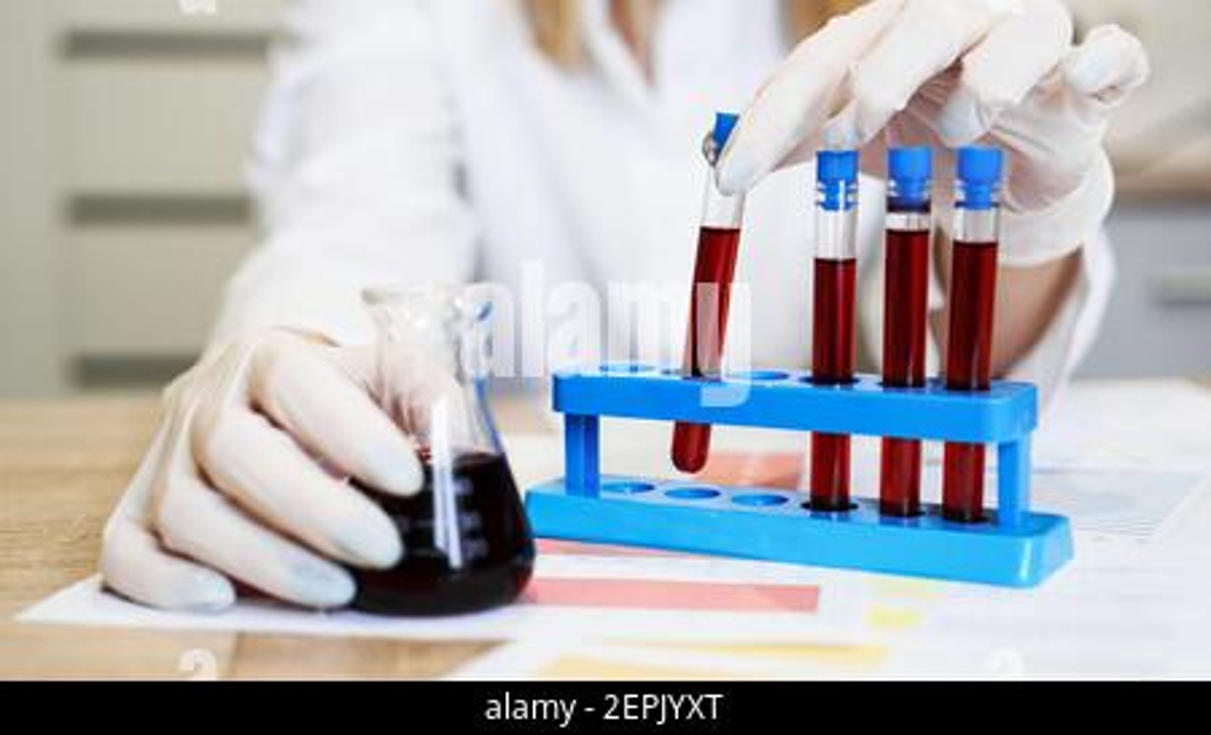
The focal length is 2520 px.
**How much jaw opening does the white latex glove at x=262, y=480 require?**
10cm

**Along the viewing direction, how far away is the test tube at x=972, y=319?**
93cm

**how long is the glass flask at x=453, y=459**
11cm

**camera to the glass flask at x=453, y=459 distance pls**
88cm

**Please, the length of the test tube at x=972, y=319?**
14cm

**From where this photo was taken, how far away is the white latex glove at x=262, y=480?**
89cm

